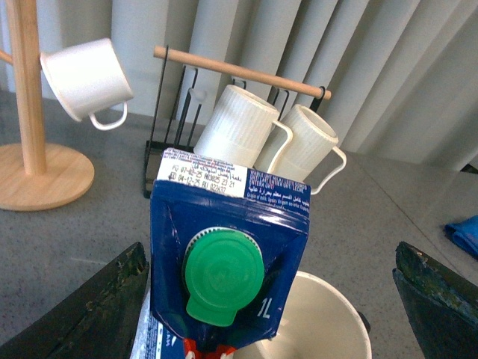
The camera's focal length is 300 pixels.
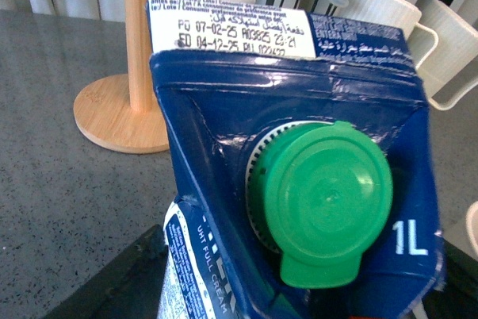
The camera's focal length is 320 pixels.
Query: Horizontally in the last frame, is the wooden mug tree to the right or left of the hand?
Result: left
